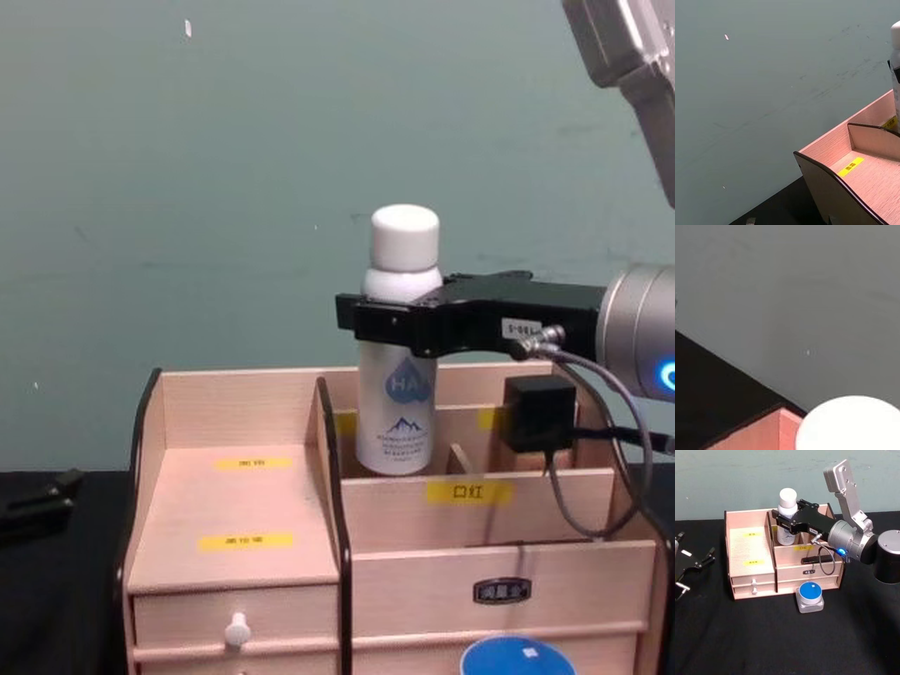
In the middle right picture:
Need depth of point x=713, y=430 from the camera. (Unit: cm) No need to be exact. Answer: That's 55 cm.
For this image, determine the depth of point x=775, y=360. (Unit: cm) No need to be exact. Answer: Close to 61 cm.
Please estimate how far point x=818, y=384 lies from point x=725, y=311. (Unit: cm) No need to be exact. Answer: ~19 cm
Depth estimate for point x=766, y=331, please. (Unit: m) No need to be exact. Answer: Around 0.61 m.
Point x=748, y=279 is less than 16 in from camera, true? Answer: No
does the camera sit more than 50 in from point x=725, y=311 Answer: No
